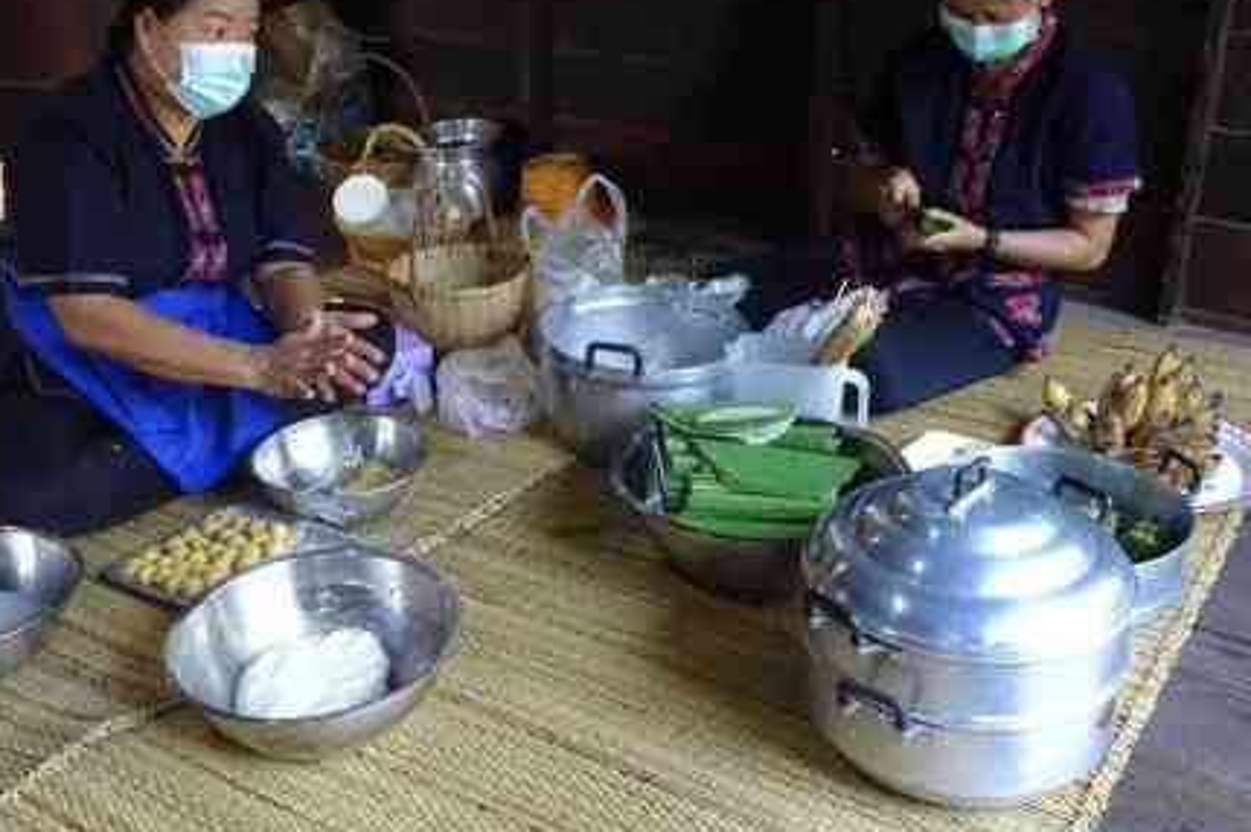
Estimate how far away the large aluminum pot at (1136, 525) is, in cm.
179.3
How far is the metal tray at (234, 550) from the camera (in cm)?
192.4
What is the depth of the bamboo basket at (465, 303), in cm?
259.4
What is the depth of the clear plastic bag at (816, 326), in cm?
218.0
